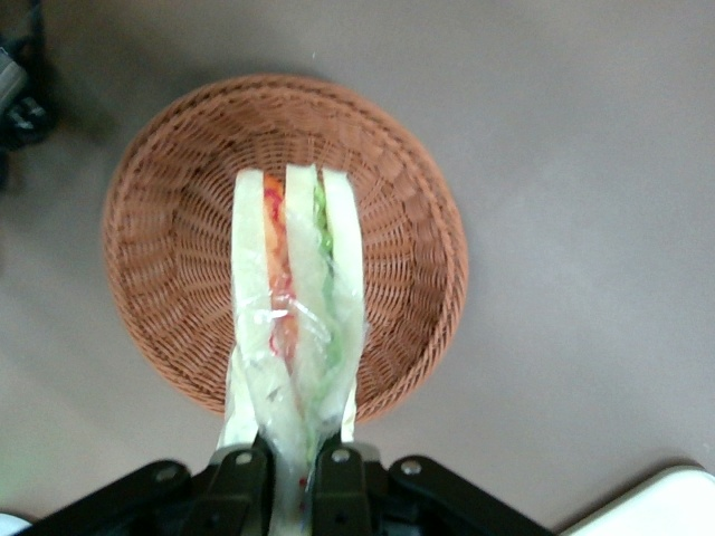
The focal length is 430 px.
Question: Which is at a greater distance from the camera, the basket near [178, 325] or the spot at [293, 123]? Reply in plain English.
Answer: The basket near [178, 325] is deeper.

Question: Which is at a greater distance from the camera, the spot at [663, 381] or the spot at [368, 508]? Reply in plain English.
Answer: The spot at [663, 381] is deeper.

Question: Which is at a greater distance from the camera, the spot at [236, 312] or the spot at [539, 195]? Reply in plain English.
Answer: The spot at [539, 195] is deeper.

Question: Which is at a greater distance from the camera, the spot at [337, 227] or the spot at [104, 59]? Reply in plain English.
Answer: The spot at [104, 59] is deeper.

